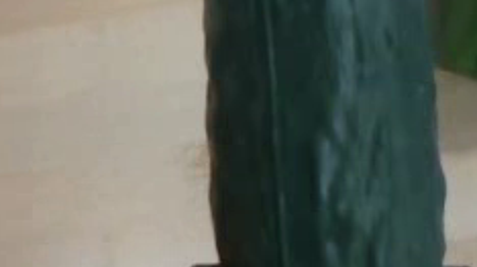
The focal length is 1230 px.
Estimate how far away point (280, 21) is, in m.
0.160
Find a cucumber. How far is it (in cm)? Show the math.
Location: (323, 133)
Endpoints: (208, 83), (432, 72)
Size in pixels = sqrt((432 - 208)^2 + (83 - 72)^2) = 224 px
Physical size: about 3.0 cm
Distance from the camera = focal length * physical size / size in pixels = 1230 * 3.0 / 224 = 16.5 cm
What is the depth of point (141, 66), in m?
0.409
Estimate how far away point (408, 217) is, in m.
0.156
